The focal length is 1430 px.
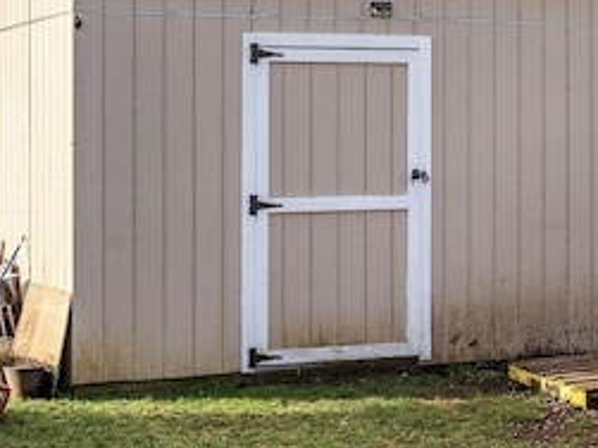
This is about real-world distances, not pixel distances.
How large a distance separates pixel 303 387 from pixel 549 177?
2089 millimetres

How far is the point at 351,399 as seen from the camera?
800 centimetres

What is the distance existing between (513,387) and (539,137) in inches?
63.5

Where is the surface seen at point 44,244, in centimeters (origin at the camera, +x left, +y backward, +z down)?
(152, -862, 12)

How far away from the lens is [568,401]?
797 cm

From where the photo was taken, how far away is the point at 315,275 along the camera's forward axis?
8.46m

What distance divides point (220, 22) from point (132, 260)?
56.7 inches

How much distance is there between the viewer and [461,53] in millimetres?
8735

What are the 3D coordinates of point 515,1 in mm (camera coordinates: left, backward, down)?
(-1353, -8856, -1388)

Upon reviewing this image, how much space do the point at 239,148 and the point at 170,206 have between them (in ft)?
1.72

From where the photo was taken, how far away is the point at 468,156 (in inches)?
346

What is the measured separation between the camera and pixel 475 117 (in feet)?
28.8

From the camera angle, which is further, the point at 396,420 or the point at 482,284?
the point at 482,284

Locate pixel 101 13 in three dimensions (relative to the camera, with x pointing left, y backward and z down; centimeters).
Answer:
(109, -787, -116)

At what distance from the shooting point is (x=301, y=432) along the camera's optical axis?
719 centimetres

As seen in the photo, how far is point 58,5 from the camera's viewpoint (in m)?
8.20

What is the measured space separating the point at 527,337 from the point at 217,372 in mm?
2036

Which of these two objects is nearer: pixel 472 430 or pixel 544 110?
pixel 472 430

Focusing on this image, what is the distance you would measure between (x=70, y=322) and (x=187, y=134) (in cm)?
123

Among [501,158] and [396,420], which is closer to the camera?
[396,420]

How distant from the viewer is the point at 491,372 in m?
8.75
